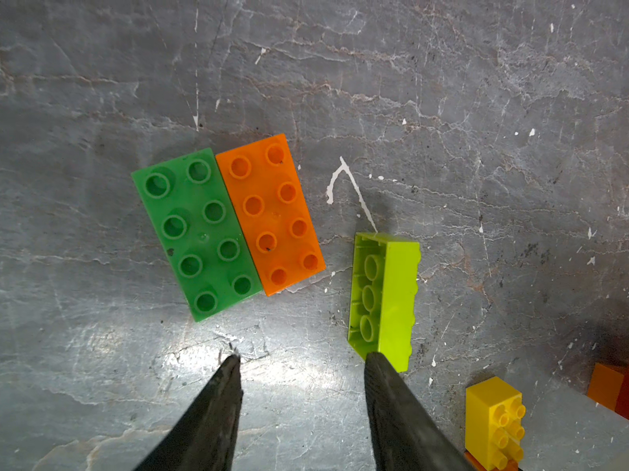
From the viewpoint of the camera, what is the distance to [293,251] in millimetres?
124

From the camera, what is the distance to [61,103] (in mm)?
102

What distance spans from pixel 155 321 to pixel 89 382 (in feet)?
0.121

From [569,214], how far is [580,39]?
0.405 feet

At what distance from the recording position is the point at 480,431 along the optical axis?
19.6cm

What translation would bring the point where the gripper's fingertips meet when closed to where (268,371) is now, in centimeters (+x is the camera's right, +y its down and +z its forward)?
(-2.2, 2.4, 5.2)

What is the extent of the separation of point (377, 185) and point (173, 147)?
0.110 m

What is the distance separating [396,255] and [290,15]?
0.123 meters

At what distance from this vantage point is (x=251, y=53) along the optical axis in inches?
4.85

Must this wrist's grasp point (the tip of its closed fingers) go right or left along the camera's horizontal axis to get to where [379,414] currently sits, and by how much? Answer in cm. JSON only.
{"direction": "right", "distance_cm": 2.0}

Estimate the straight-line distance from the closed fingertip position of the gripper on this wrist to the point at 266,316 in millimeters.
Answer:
52

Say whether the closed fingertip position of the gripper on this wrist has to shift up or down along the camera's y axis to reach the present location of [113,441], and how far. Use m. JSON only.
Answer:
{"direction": "down", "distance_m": 0.046}

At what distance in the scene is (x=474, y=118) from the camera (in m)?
0.175

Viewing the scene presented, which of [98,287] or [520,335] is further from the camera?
[520,335]

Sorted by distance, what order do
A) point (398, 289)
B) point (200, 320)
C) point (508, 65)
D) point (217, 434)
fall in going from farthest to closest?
point (508, 65)
point (398, 289)
point (200, 320)
point (217, 434)

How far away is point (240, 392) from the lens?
0.097m

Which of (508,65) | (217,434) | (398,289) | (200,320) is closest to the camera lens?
(217,434)

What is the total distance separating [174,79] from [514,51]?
0.214 m

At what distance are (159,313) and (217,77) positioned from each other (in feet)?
0.357

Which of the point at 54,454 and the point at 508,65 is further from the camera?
the point at 508,65

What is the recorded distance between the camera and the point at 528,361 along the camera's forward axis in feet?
0.743

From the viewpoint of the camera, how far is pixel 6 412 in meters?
0.110

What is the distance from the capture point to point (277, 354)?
0.149 metres

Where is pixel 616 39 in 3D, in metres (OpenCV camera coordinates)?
(0.240, -0.146, 0.213)

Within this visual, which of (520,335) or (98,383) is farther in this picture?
(520,335)

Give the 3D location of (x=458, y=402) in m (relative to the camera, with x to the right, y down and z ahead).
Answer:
(0.107, 0.116, 0.205)

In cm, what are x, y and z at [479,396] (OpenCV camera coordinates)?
(11.6, 10.6, 19.6)
